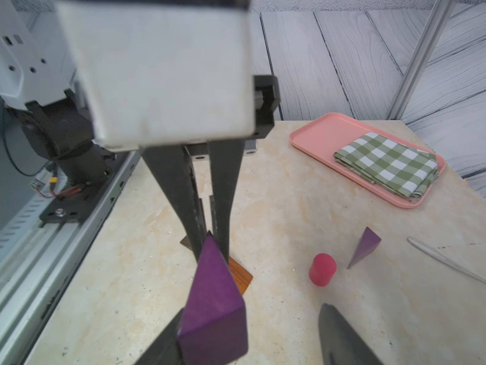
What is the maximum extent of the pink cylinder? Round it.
close to 0.04 metres

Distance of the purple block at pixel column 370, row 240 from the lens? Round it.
The depth is 0.29 metres.

